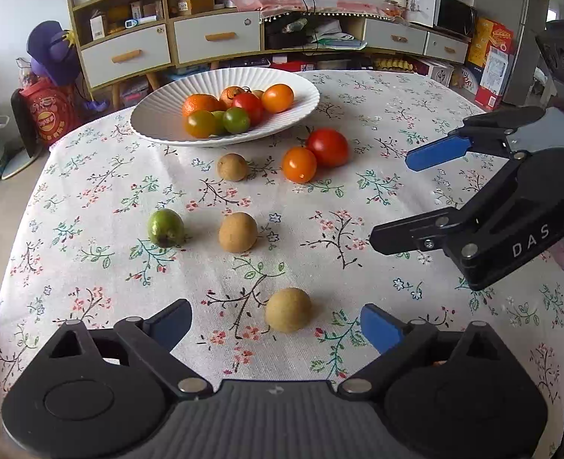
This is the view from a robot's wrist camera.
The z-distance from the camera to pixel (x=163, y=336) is 102 mm.
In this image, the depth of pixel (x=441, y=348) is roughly 78 mm.
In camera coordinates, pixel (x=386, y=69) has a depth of 1321 mm.
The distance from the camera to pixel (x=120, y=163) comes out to 265 mm.
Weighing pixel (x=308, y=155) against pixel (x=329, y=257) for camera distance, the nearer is pixel (x=329, y=257).
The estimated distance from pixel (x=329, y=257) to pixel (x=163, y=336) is 122 mm.
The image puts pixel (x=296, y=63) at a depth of 1143 mm.
